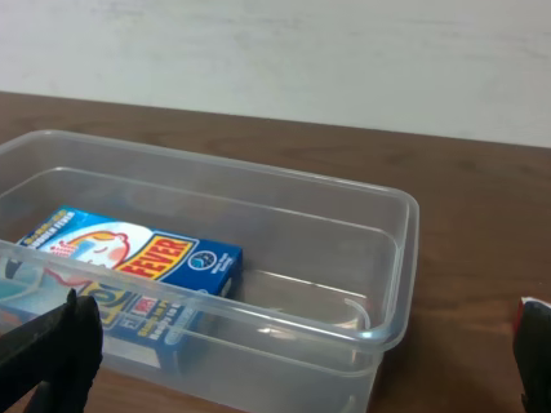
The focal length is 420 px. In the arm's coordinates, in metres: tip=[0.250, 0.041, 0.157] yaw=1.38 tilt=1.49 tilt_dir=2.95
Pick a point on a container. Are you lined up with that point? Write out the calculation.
Container: pixel (292, 341)
Going straight down, the gripper lands: below the image
Error right in the image: about -0.008 m
Error up in the image: about 0.068 m
Image right, in the arm's axes = (cos(yaw), sin(yaw)) = (cos(1.38), sin(1.38)) = (0.190, 0.982)
Image up, in the arm's axes = (-sin(yaw), cos(yaw)) = (-0.982, 0.190)
Move = error right * image right + error up * image up = -0.008 * (0.190, 0.982) + 0.068 * (-0.982, 0.190) = (-0.068, 0.005) m
New position = tip + move = (0.250, 0.041) + (-0.068, 0.005) = (0.182, 0.046) m
Length of the move = sqrt((-0.068)^2 + 0.005^2) = 0.068 m
Lined up (within 0.02 m)? 0.068 >= 0.02, so no
